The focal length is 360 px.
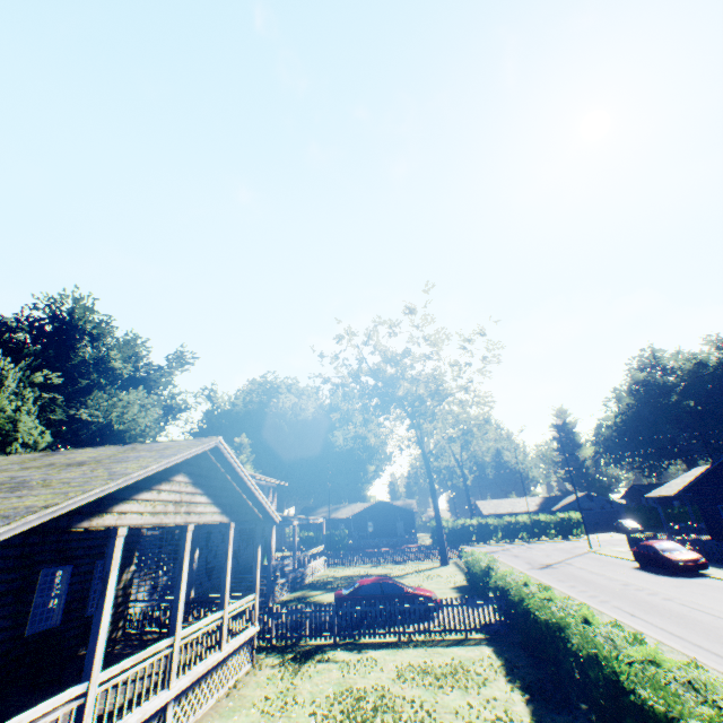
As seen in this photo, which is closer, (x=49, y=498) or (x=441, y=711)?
(x=49, y=498)

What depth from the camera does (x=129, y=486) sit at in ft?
24.7

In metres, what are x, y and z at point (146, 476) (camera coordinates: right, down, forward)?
(-4.80, 2.56, 8.06)

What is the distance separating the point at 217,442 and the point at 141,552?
40.6 ft

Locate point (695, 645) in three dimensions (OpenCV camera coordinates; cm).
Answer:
(1059, 901, 1147)

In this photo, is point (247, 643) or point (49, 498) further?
point (247, 643)

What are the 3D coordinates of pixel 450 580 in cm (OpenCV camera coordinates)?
(604, 1488, 2461)

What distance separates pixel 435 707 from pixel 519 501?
6609cm

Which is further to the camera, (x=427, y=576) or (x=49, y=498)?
(x=427, y=576)

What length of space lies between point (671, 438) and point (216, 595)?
81.2 meters

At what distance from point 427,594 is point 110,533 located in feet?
47.1

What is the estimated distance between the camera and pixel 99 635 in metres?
6.49

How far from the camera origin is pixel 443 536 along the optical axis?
107 feet

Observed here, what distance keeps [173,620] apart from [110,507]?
3.77 metres

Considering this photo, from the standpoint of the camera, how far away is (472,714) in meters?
8.45

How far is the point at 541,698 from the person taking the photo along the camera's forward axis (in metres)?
8.88

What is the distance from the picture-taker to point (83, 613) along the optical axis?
459 inches

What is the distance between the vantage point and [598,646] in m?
7.08

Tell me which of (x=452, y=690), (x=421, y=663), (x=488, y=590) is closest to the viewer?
(x=452, y=690)

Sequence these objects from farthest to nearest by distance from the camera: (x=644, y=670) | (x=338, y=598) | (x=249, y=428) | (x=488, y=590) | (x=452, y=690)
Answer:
(x=249, y=428) > (x=488, y=590) > (x=338, y=598) > (x=452, y=690) > (x=644, y=670)

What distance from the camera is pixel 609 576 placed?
22469mm

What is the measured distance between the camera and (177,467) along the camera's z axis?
364 inches

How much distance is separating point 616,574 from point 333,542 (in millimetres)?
36444
